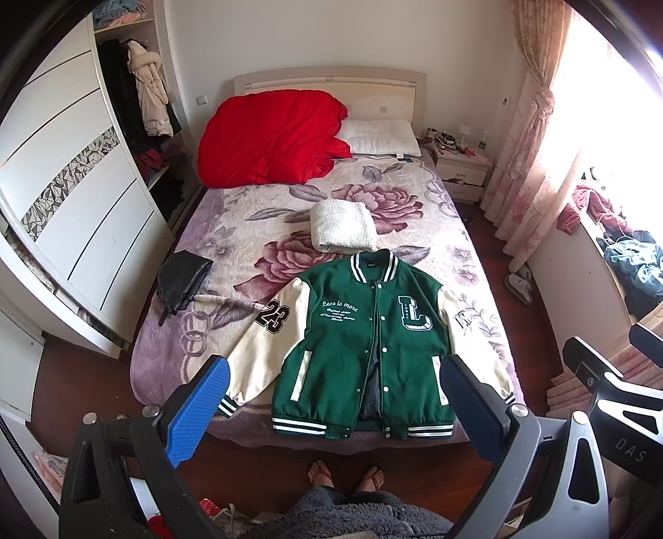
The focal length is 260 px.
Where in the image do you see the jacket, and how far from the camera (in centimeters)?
(365, 344), 73.9 centimeters

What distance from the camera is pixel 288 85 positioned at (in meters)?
1.36

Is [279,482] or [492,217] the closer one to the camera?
[279,482]

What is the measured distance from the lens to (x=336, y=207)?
3.179 ft

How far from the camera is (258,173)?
1.21 m

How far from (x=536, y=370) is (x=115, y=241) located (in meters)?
2.70

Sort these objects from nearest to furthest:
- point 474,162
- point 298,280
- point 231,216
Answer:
point 298,280 → point 231,216 → point 474,162

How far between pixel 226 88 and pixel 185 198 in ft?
3.67

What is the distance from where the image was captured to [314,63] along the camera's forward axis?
1283mm

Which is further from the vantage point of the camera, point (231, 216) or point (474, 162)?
point (474, 162)

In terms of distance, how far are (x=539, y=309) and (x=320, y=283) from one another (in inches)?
58.37

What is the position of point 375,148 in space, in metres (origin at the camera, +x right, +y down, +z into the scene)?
(0.268, -0.793, 1.388)

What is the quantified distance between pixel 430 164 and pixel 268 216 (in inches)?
40.11

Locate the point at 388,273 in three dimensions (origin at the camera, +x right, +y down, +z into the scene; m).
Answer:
(0.193, -0.020, 0.856)

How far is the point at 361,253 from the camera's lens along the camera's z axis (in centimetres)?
88.9

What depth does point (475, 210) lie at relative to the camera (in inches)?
70.52

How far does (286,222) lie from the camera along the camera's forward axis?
1.06 metres

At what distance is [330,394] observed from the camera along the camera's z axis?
64.7cm
